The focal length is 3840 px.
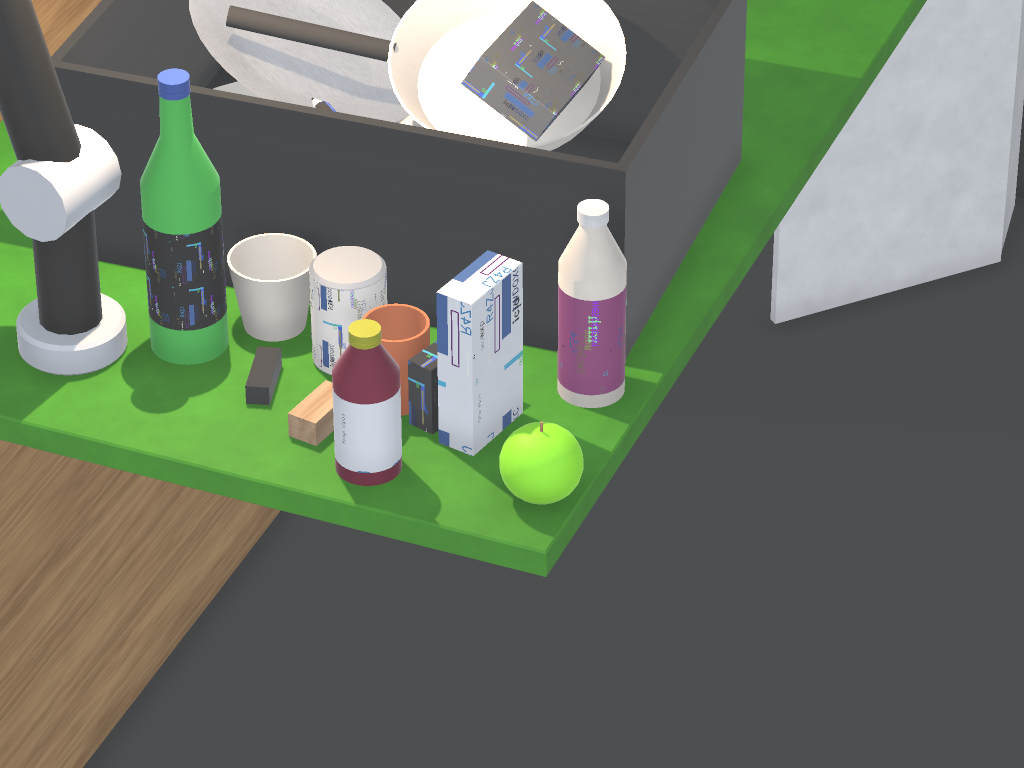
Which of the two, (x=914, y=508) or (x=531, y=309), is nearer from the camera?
(x=531, y=309)

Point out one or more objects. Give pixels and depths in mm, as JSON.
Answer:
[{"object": "cup", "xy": [272, 284], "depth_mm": 3710}, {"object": "block", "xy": [313, 416], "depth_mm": 3615}]

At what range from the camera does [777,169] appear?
4.02 metres

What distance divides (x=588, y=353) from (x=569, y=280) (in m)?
0.08

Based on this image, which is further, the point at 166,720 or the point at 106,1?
the point at 166,720

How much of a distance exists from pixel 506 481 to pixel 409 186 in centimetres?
34.3

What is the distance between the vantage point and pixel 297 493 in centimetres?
356.6

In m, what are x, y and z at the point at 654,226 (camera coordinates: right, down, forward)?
(0.139, -0.153, 3.745)

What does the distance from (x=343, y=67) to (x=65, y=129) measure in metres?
0.44

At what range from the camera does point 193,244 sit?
11.989 ft

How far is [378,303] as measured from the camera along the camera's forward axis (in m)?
3.67

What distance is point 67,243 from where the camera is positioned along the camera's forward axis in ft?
11.98

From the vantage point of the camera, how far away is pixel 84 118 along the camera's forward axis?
12.429 feet

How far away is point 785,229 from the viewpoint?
5382 millimetres

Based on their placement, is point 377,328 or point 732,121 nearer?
point 377,328

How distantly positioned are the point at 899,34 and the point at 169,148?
1.02m

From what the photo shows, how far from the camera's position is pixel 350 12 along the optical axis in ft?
13.21

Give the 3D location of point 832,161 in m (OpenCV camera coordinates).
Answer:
(0.446, -0.310, 5.354)
